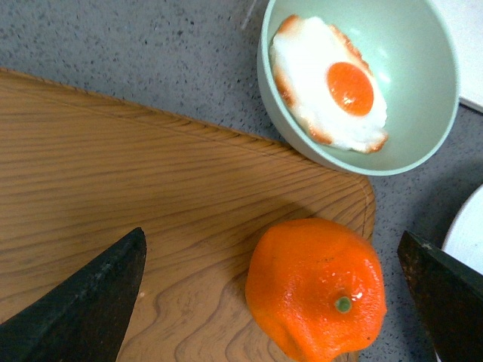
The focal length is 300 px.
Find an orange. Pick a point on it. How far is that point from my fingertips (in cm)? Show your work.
Where the fingertips would meet: at (271, 240), depth ≈ 10.2 cm
Orange: at (314, 288), depth ≈ 13.3 cm
Forward = object depth - fingertip depth = 13.3 - 10.2 = 3.1 cm
Right of the fingertips ≈ 2.2 cm
Down from the fingertips ≈ 2.7 cm
Straight-line distance = sqrt(forward^2 + right^2 + down^2) = sqrt(3.1^2 + 2.2^2 + 2.7^2) = 4.7 cm
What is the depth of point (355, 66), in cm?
20.8
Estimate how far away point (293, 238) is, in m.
0.146
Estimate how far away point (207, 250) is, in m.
0.175
